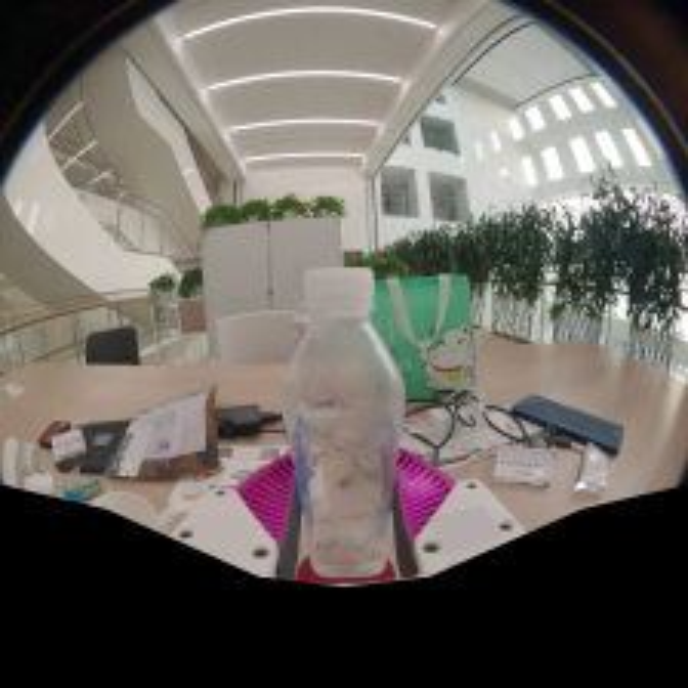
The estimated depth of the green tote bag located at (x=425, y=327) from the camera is 0.52 metres.
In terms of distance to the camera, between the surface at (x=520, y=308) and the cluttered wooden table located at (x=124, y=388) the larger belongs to the surface at (x=520, y=308).
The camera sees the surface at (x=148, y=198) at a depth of 3.71 metres.
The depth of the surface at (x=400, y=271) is 3.06 metres.
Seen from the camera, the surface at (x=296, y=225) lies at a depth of 2.65 metres.
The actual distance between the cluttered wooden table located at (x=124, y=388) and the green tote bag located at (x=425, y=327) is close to 0.86 metres.
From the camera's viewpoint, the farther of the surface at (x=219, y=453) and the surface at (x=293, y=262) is the surface at (x=293, y=262).
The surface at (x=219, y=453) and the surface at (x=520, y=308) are 3.02 metres apart.
